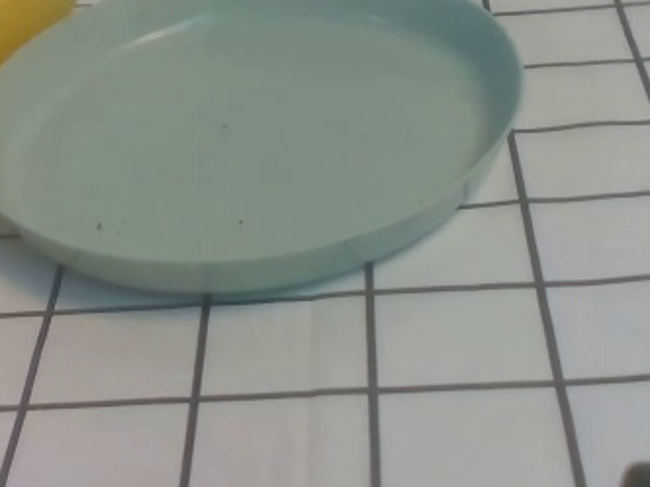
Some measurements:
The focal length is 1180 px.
the surface at (406, 124) depth (from camera) ... 40.4 cm
the surface at (482, 6) depth (from camera) ... 47.0 cm
line length the surface at (406, 124) to the surface at (611, 437) ... 14.7 cm
distance camera to the surface at (167, 433) ... 30.7 cm
